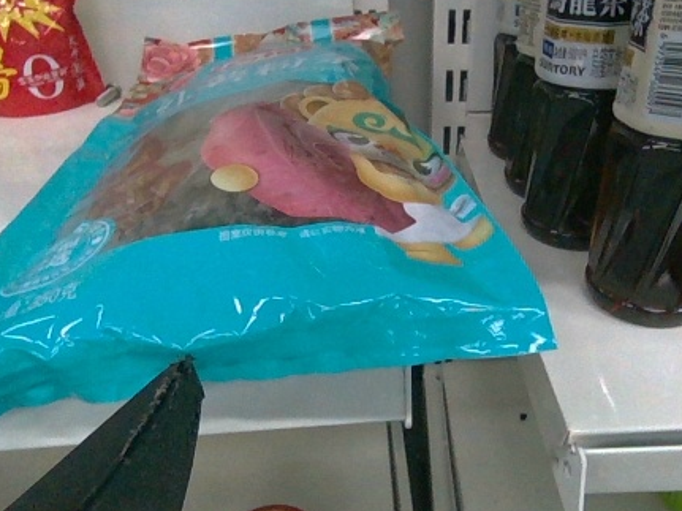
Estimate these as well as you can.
farther target (the teal snack bag located at [228, 244], pixel [676, 132]): Pixel [676, 132].
